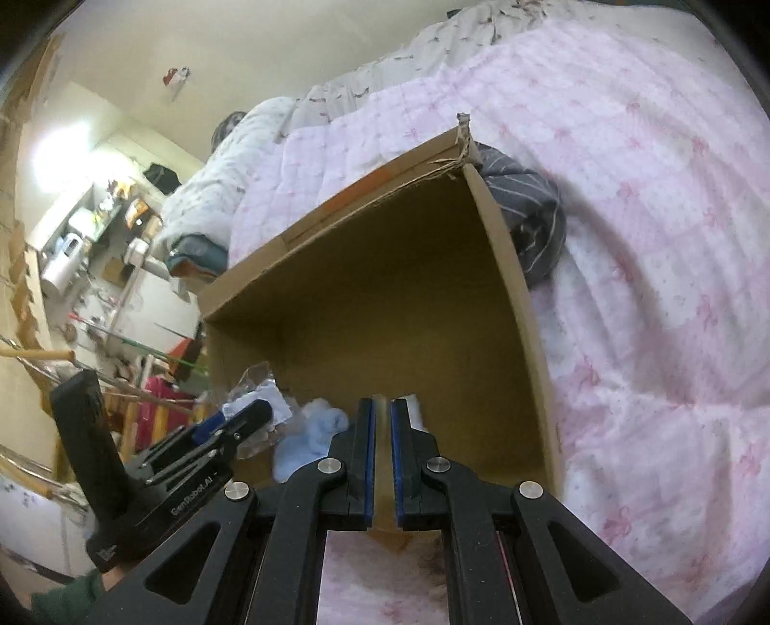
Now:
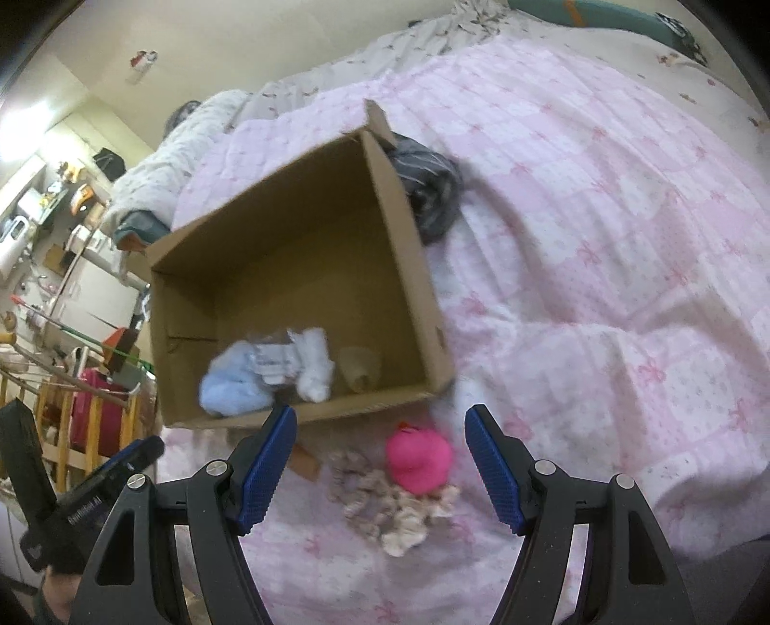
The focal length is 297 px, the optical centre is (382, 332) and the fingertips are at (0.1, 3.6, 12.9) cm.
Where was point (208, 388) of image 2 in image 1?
[281, 459]
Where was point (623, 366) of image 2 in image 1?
[729, 463]
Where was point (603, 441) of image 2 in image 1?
[692, 536]
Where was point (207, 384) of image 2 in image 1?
[280, 455]
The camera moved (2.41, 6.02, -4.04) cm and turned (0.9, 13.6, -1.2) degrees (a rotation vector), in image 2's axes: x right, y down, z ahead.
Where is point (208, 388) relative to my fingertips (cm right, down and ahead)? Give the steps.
In image 1: (281, 459)
Lens distortion: too large to triangulate
Depth by eye ≈ 24.3 cm
Right of the camera ≈ -16.6 cm
Down from the camera ≈ 5.3 cm
From the fingertips = (right, down, depth) - fingertips = (-16.6, 5.3, 24.3) - (0.1, 3.6, 12.9) = (-16.7, 1.7, 11.4) cm
Would the fingertips close on that exact spot? no
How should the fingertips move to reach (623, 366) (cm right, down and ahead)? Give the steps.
In image 1: (729, 463)
Lens distortion: too large to triangulate
Depth by eye ≈ 15.0 cm
Right of the camera ≈ 16.3 cm
Down from the camera ≈ 2.3 cm
From the fingertips = (right, down, depth) - fingertips = (16.3, 2.3, 15.0) - (0.1, 3.6, 12.9) = (16.2, -1.3, 2.1) cm
Would the fingertips close on that exact spot? no
